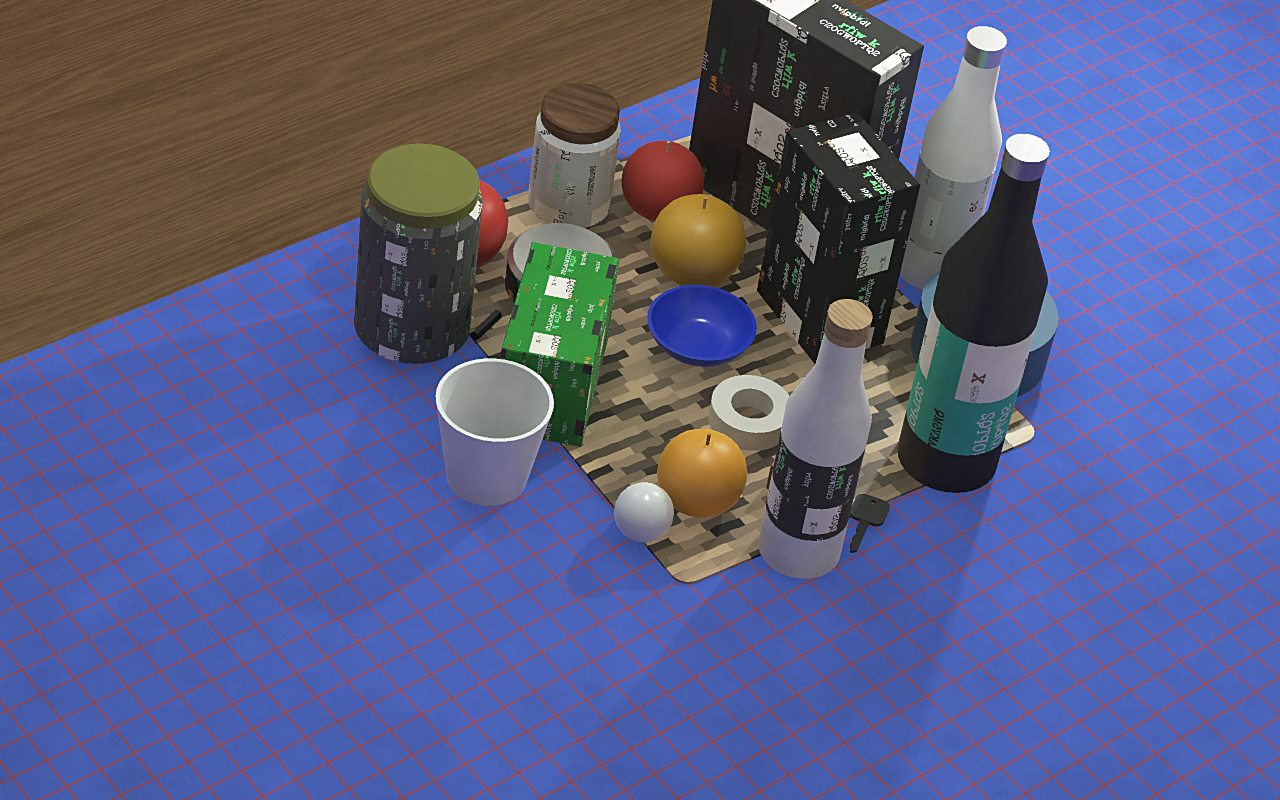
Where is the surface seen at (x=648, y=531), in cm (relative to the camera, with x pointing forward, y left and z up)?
(212.3, -0.6, -9.3)

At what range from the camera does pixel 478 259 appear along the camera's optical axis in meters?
2.304

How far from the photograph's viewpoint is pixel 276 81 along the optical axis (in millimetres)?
3857

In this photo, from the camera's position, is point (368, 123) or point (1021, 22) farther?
point (368, 123)

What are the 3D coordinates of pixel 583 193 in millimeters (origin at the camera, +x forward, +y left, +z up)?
(2350, 44, 162)

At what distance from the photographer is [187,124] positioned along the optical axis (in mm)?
3777

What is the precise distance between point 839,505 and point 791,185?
28.7cm

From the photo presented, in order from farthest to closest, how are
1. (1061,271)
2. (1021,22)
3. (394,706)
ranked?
(1021,22), (1061,271), (394,706)

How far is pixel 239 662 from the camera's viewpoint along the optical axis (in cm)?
203.1

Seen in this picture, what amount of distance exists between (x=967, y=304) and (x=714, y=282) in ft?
0.942

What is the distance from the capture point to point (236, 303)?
228.2 centimetres

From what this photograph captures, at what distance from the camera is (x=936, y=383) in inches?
84.91

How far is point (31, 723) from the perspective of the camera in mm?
1974

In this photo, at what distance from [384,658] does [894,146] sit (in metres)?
0.599

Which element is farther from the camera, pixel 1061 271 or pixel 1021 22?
pixel 1021 22

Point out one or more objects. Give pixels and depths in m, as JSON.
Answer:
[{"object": "bottle", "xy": [956, 158], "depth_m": 2.286}]

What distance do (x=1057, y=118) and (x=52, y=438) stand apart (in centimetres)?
91.8

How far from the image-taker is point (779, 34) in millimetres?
2287
